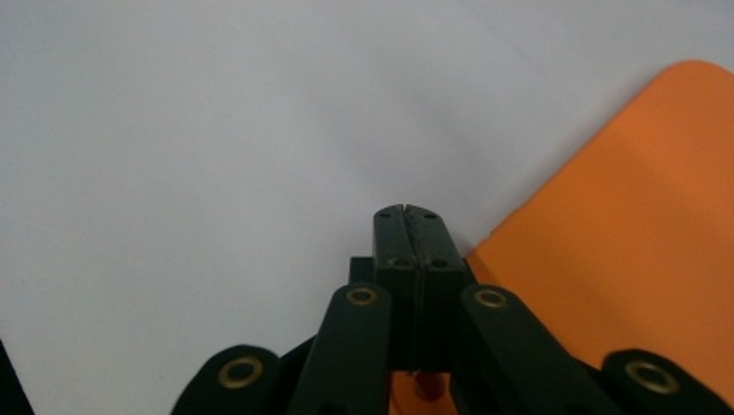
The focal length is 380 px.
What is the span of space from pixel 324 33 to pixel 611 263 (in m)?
0.13

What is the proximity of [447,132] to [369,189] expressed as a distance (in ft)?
0.11

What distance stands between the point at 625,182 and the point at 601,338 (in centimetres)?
5.6

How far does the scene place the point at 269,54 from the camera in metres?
0.14

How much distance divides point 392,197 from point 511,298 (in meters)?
0.06

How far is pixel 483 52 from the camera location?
13.7 cm

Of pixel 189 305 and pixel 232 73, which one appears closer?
pixel 189 305

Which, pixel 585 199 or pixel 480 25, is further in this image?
pixel 480 25

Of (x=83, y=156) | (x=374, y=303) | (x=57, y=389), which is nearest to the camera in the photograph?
(x=374, y=303)

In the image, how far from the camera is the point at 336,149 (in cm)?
12.8

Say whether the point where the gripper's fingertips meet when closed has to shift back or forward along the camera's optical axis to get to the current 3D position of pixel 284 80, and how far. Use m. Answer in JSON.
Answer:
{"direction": "forward", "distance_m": 0.025}

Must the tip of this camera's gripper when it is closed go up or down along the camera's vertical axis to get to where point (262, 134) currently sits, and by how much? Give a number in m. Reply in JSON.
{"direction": "up", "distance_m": 0.032}

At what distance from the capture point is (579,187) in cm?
12.0

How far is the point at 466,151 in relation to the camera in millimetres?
126

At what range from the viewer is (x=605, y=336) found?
0.09 meters

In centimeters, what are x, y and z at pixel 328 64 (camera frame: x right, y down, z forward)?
(-1.4, -5.3, 13.8)

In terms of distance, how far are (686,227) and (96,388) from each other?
0.604 ft

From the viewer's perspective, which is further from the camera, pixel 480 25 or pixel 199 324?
pixel 480 25

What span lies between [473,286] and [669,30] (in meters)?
0.14

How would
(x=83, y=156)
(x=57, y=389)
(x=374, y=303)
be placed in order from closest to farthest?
(x=374, y=303) → (x=57, y=389) → (x=83, y=156)

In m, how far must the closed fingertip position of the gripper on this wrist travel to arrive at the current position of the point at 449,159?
0.03

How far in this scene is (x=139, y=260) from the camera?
12.0cm

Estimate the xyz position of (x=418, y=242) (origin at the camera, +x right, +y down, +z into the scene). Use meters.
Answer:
(0.011, 0.008, 0.083)

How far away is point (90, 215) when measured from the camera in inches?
4.92

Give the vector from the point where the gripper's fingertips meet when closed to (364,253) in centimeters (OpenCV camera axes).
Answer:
(-0.9, 0.8, 0.5)

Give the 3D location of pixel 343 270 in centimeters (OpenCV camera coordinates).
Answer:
(-0.7, 2.0, 11.6)

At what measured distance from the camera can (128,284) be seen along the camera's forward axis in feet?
0.39
